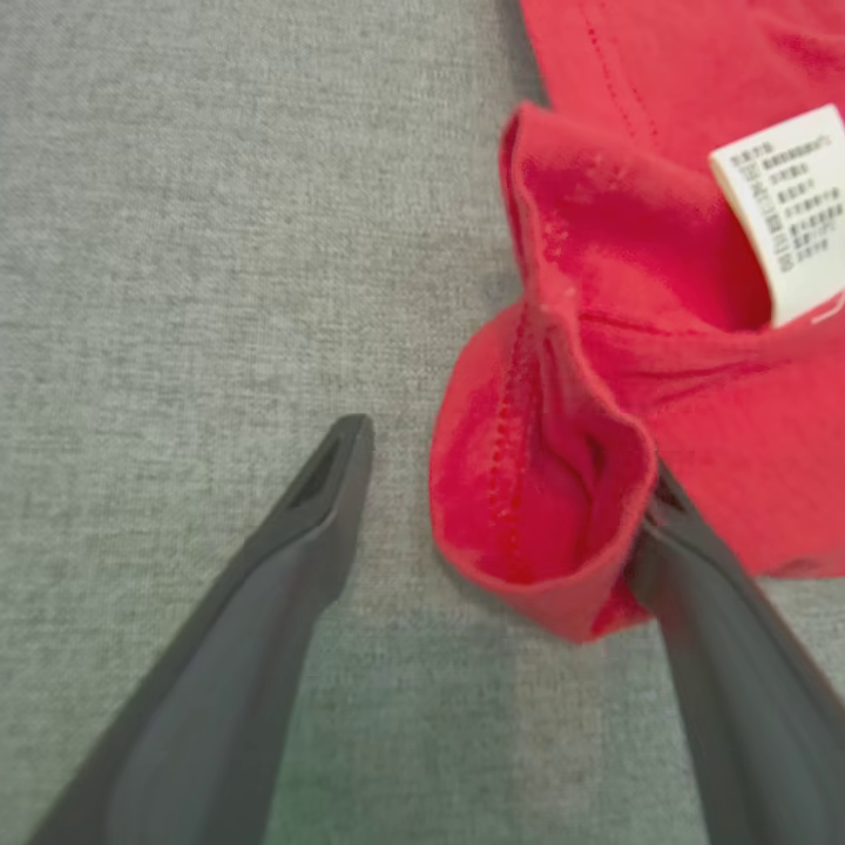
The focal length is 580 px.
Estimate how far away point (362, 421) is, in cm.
9.4
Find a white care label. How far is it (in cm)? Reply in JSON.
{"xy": [790, 168], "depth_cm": 9.5}
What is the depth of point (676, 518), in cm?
8.2
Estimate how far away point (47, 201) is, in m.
0.102
